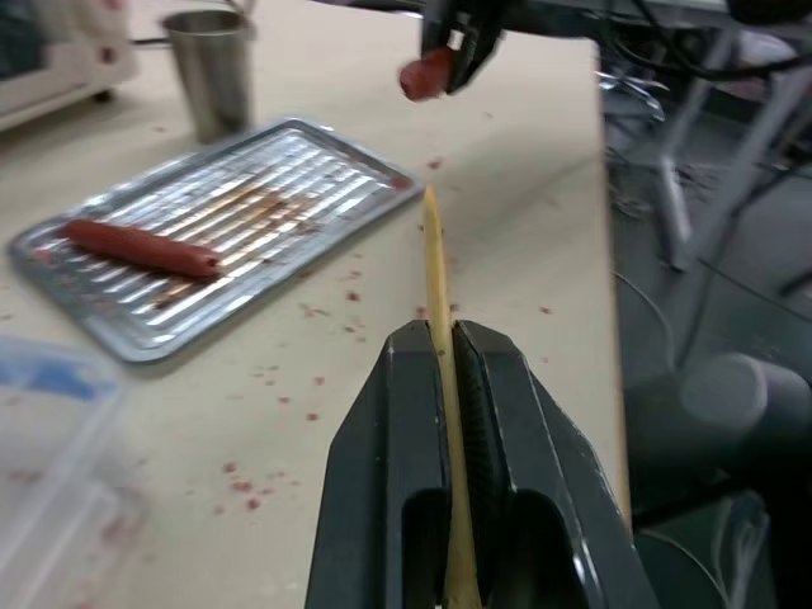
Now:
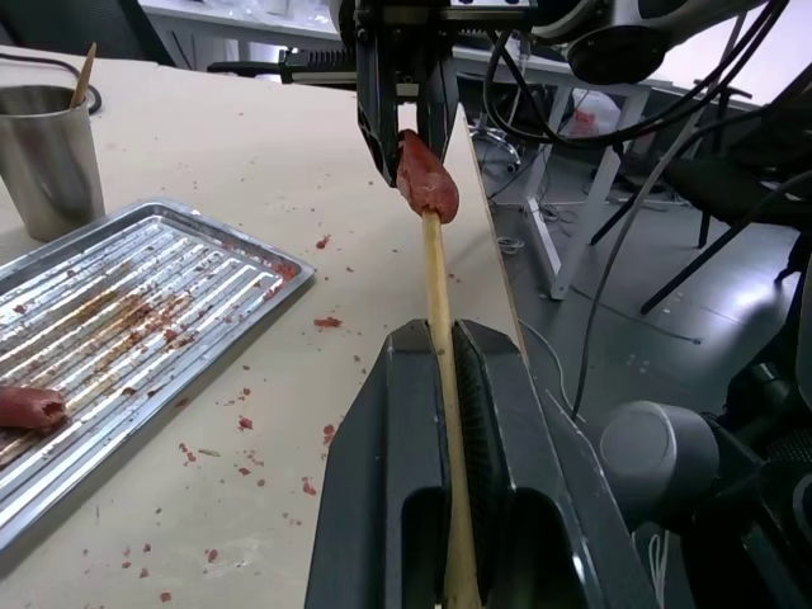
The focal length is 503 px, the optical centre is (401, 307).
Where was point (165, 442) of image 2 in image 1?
[291, 300]
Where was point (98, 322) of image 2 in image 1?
[247, 209]
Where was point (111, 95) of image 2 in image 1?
[266, 26]
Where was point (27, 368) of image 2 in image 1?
[195, 236]
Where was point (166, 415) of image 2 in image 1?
[294, 281]
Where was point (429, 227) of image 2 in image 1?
moved
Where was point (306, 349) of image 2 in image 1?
[410, 248]
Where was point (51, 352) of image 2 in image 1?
[212, 227]
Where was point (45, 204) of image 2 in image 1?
[211, 113]
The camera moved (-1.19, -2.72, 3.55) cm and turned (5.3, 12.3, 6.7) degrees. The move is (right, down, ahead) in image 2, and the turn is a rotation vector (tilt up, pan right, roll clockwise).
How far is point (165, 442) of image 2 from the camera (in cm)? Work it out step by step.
Match in image 1: (291, 300)
Lens distortion: small
Corrected for the turn = (291, 300) rotated by (-5.3, -12.3, -6.7) degrees = (173, 369)
Parallax in y = 369 - 442 = -73 px
Pixels from centre = 369 - 307 = 62 px
Depth = (focal length * move down - pixels from centre * move ahead) / parallax = (503 * (-2.72) - 62 * 3.55) / (-73) = (-1368.16 - 220.1) / (-73) = -1588.26 / (-73) = 21.8 cm
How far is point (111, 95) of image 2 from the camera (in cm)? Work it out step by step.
Match in image 1: (266, 26)
Lens distortion: small
Corrected for the turn = (266, 26) rotated by (-5.3, -12.3, -6.7) degrees = (119, 87)
Parallax in x = 119 - 111 = 8 px, too small to triangulate
Depth ~ 56.9 cm
